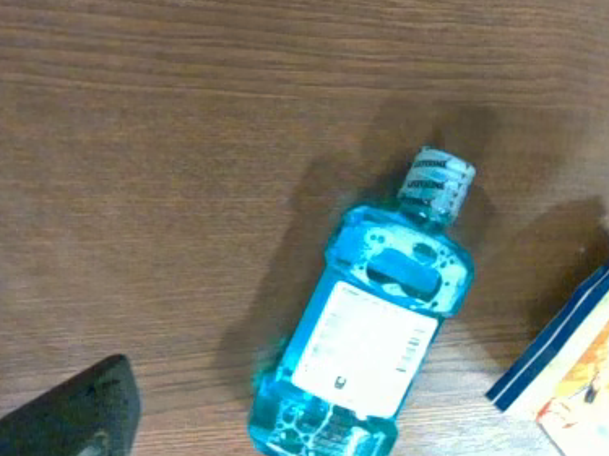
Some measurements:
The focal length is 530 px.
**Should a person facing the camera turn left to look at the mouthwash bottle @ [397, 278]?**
Yes.

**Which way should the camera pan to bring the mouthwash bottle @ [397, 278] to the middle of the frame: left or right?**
Right.

